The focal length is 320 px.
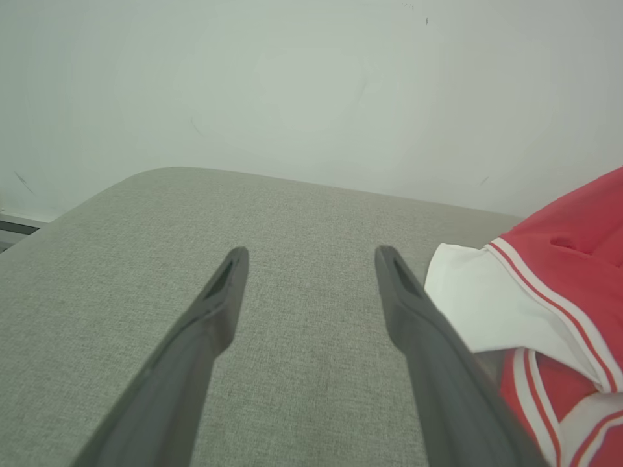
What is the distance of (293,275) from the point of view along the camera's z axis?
274 mm

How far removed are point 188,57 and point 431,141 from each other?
1.557 feet

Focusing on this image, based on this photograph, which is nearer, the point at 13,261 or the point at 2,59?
the point at 13,261

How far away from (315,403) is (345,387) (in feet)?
0.07

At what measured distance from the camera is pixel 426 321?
0.249 feet

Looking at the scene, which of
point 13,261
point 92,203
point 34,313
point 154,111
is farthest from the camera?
point 154,111

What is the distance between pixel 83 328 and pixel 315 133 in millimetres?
508

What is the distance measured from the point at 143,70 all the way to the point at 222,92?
0.15m

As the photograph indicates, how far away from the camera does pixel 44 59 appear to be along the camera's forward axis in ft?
1.93

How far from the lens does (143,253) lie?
0.28 meters

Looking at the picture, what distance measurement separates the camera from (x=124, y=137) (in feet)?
2.12

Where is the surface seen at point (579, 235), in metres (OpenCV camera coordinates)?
(0.258, 0.002, 0.296)

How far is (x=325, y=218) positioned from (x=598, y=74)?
55.8 cm

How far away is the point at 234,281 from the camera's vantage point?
0.09 m

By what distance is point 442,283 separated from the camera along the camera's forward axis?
0.927 ft

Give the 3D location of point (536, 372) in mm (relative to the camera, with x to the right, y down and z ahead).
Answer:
(143, 88, 192)

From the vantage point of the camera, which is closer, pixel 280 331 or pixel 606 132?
pixel 280 331

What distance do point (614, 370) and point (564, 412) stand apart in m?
0.05

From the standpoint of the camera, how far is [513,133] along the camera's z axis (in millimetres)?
579

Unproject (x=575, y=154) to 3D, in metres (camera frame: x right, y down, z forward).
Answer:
(0.497, -0.149, 0.582)

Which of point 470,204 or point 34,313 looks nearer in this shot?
point 34,313

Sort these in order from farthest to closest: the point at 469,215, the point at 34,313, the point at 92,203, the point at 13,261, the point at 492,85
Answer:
the point at 492,85
the point at 469,215
the point at 92,203
the point at 13,261
the point at 34,313

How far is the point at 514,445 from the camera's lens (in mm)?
49
